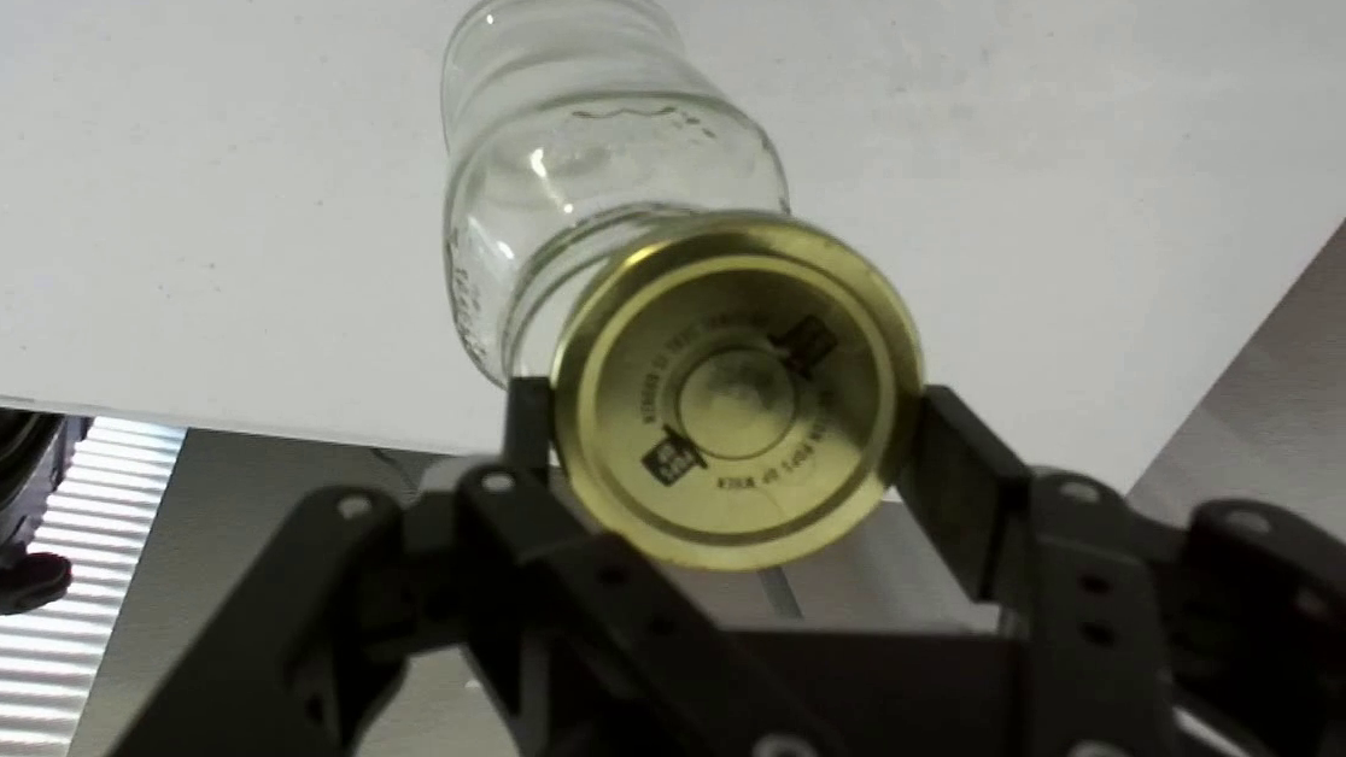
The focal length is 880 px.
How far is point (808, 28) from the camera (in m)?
0.321
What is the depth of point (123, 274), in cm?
34.2
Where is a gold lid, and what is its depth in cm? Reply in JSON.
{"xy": [737, 367], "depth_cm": 15.6}
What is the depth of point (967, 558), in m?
0.138
